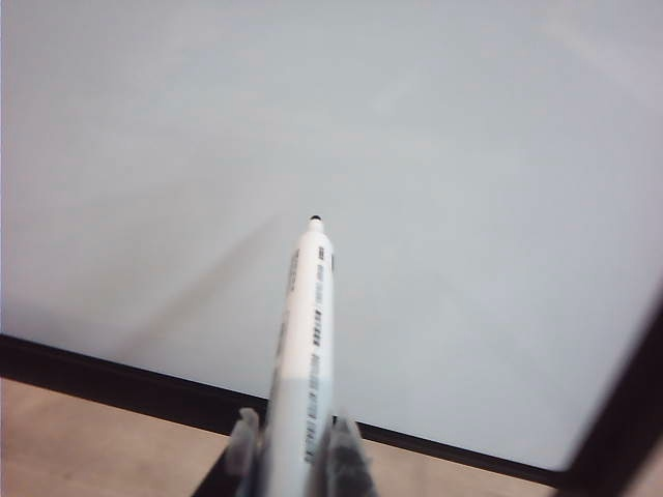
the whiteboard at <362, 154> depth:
25.1 cm
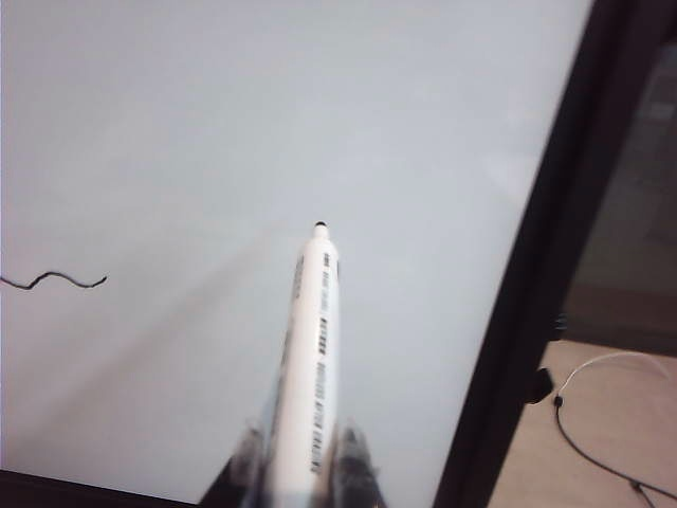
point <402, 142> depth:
28.7 cm
